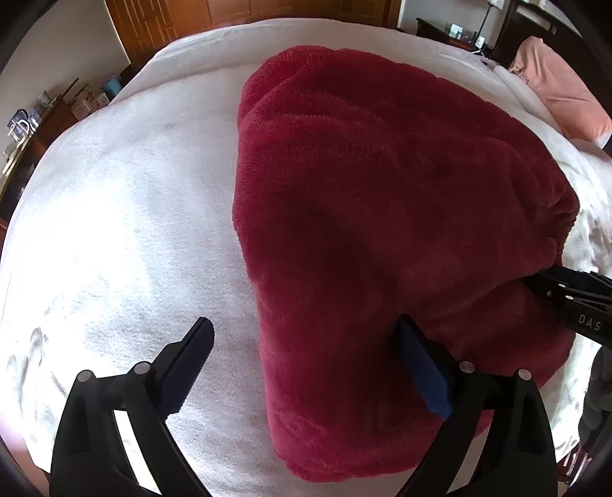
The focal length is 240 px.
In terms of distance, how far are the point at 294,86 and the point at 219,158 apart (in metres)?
0.115

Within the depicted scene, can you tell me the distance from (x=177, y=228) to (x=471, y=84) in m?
0.581

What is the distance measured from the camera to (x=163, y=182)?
0.638 ft

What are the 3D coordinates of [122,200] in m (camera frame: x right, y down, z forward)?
(-0.194, -0.058, 0.192)

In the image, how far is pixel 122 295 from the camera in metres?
0.175

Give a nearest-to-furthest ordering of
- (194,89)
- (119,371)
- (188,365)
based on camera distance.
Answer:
(188,365), (119,371), (194,89)

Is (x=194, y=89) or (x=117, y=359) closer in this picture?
(x=117, y=359)

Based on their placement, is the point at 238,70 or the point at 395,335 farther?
the point at 238,70

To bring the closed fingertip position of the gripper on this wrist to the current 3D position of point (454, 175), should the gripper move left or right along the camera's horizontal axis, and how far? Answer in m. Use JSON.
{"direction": "right", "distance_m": 0.086}

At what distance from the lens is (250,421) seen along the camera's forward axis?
15.3 centimetres

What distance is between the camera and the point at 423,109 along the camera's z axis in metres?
0.111

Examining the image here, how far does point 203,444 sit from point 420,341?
0.657 feet

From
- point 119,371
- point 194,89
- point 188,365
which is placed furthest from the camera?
point 194,89

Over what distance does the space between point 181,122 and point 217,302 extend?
202 mm

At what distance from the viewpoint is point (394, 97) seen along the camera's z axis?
0.355 feet

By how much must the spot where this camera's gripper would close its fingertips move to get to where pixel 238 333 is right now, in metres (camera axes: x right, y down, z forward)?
(-0.051, 0.027, 0.041)

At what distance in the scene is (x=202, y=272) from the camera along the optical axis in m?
0.180

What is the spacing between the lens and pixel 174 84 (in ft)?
0.735

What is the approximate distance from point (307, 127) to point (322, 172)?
0.025 m

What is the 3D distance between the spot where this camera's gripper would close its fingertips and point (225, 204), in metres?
0.118

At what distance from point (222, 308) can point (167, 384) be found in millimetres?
111

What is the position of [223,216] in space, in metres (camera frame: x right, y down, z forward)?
(-0.068, -0.032, 0.188)

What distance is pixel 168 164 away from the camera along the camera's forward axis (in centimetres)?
19.8

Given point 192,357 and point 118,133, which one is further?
point 118,133

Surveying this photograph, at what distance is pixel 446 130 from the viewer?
0.363ft

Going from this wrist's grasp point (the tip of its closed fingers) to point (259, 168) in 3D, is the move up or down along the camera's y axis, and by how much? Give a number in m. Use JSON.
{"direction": "up", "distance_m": 0.076}

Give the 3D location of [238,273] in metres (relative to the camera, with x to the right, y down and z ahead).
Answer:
(-0.052, 0.015, 0.180)
